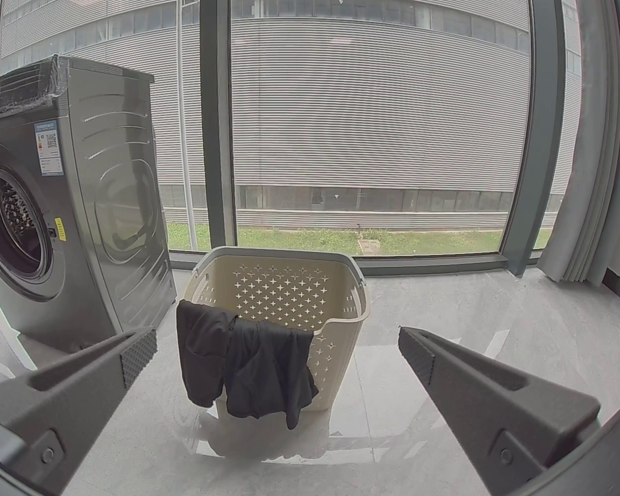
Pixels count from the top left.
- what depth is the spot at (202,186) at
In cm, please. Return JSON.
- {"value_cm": 100.5}
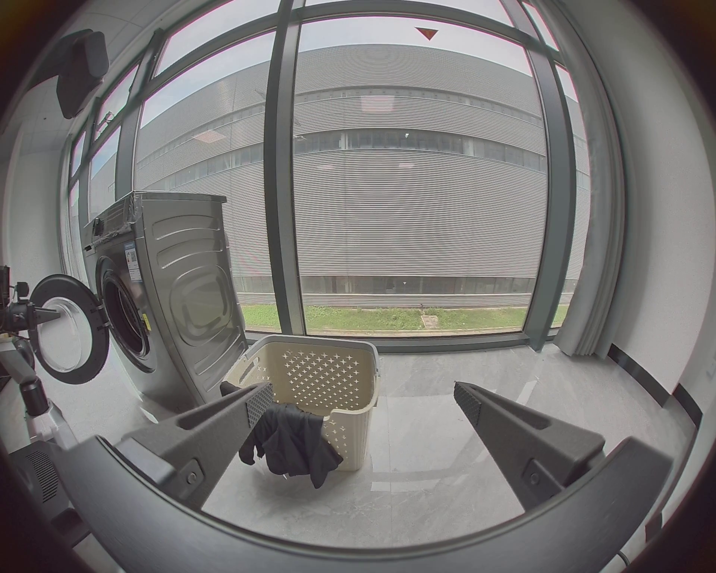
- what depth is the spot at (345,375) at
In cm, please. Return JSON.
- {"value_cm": 60.7}
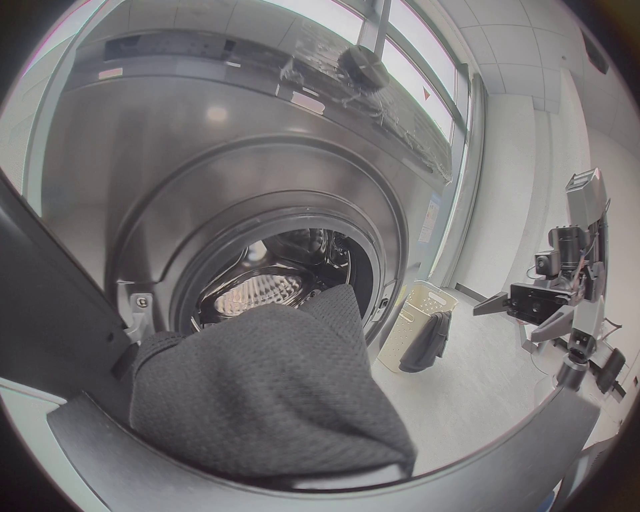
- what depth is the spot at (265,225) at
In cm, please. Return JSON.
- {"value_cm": 15.9}
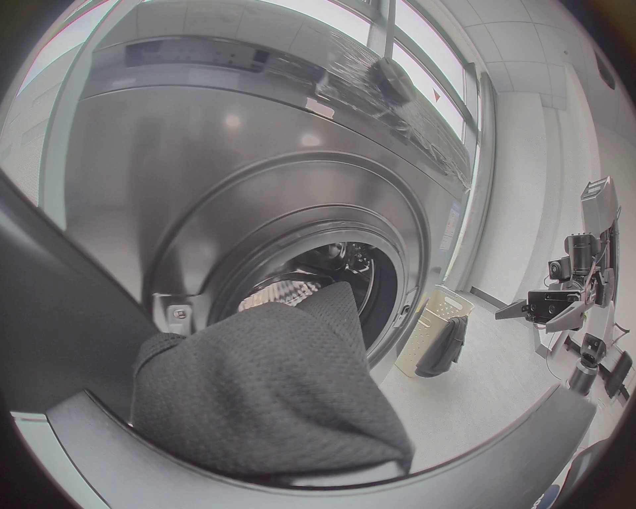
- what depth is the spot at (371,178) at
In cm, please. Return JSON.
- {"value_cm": 18.1}
